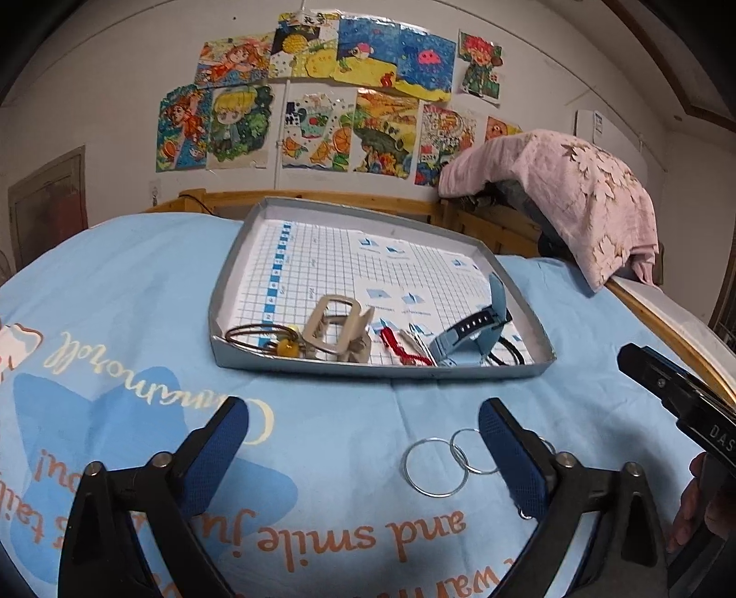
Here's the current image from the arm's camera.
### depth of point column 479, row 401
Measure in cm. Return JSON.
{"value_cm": 23.3}

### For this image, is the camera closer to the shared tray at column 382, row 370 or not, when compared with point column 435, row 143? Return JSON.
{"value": true}

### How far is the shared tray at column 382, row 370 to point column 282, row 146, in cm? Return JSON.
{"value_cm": 104.6}

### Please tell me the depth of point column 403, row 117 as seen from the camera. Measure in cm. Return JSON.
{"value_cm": 92.3}

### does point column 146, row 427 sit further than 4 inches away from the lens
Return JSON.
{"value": true}

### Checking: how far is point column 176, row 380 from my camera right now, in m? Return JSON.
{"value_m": 0.176}

